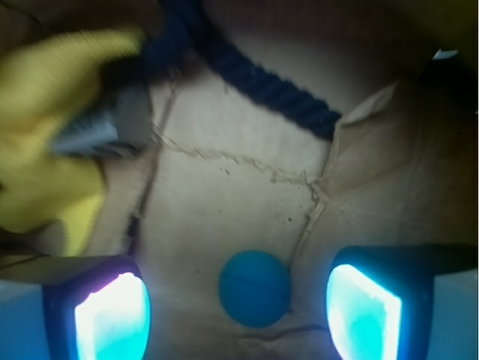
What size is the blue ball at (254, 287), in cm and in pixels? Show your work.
Physical size ≈ 3.9 cm
Edges: (254, 250), (254, 327)
Size in pixels = 327 - 250 = 77 px
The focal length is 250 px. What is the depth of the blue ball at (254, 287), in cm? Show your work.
Distance from the camera = focal length * physical size / size in pixels = 250 * 3.9 / 77 = 12.7 cm
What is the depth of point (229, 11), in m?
0.149
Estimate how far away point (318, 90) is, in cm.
14.3
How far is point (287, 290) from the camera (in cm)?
12.6
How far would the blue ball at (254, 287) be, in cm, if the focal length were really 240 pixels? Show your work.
Distance from the camera = focal length * physical size / size in pixels = 240 * 3.9 / 77 = 12.2 cm
